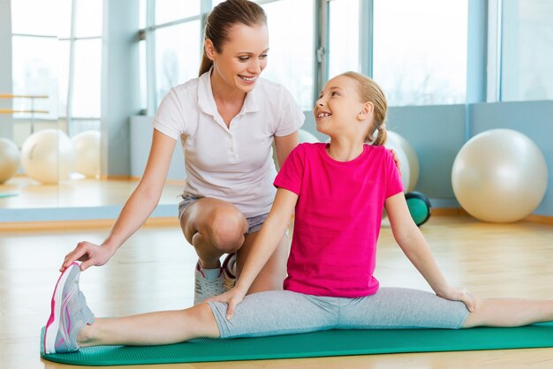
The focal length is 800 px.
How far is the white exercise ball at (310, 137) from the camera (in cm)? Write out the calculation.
Edges: (298, 140), (319, 140)
Actual span ≈ 14.2 cm
Span in the image = 319 - 298 = 21 px
Depth = focal length * actual span / span in the image = 800 * 14.2 / 21 = 541.0 cm
